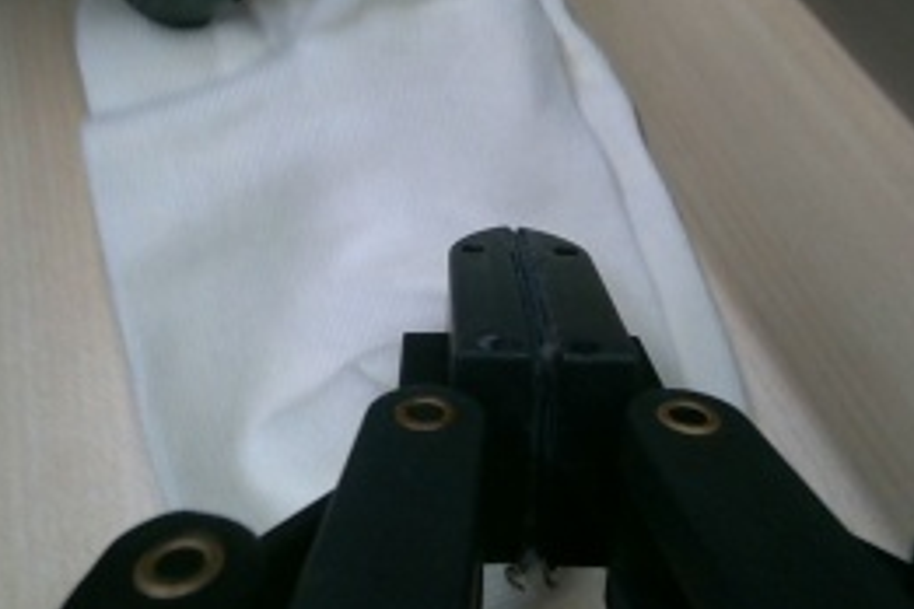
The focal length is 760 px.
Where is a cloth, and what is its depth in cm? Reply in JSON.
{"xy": [393, 113], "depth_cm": 13.7}
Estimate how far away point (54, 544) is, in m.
0.120
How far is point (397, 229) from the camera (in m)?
0.115
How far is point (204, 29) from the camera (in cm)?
15.2
